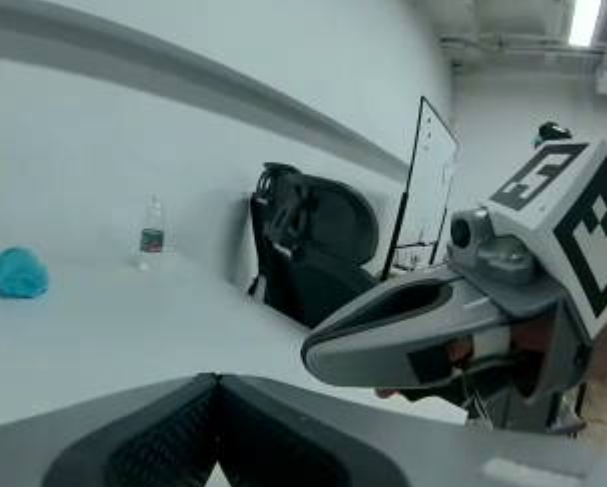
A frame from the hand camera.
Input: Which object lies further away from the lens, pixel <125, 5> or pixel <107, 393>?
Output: Pixel <125, 5>.
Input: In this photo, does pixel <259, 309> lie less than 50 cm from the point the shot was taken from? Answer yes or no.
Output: No.
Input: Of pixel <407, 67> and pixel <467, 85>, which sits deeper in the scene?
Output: Pixel <467, 85>.
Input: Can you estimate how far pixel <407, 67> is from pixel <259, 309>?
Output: 257.0 cm.
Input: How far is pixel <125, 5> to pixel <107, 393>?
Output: 101.7 cm.
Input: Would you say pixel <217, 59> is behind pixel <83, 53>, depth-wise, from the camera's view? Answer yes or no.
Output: Yes.
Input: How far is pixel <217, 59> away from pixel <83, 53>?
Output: 47.2 cm.
